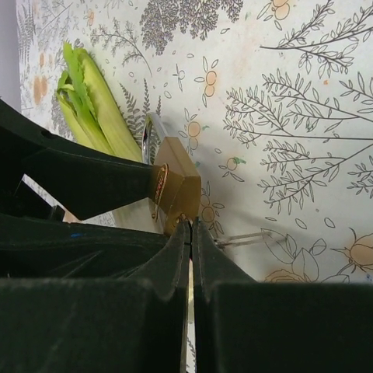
Out of the thin silver blade at (247, 238) and the spot at (52, 13), closest to the camera is the thin silver blade at (247, 238).
The camera sees the padlock at (180, 186) at a depth of 6 inches.
The actual distance between the spot at (255, 46) and the padlock at (180, 186) is close to 4 inches.
The spot at (255, 46) lies at roughly 7 inches from the camera.
In camera coordinates, the spot at (121, 159) has a depth of 8 inches.
Along the camera's viewing axis, the spot at (336, 103) is 5 inches out.
The distance between the lens and the spot at (177, 286) is 3 inches.
